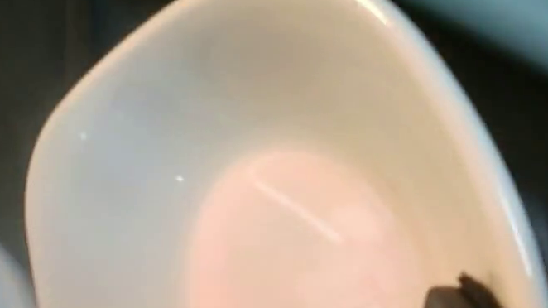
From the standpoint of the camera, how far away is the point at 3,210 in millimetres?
263

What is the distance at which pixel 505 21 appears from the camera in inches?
10.43

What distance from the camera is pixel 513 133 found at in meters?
0.265

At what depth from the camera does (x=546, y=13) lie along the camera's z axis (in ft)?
0.880

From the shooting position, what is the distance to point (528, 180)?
265 millimetres

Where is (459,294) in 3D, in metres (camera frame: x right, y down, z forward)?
(0.026, 0.020, 0.107)

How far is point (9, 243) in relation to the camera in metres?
0.262

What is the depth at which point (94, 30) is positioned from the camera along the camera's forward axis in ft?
0.873

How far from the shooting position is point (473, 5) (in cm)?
26.4

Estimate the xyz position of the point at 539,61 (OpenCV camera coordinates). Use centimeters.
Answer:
(9.0, -3.2, 26.6)

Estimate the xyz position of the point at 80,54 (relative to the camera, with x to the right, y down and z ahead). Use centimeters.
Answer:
(-7.0, -3.6, 26.6)

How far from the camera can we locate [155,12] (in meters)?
0.266
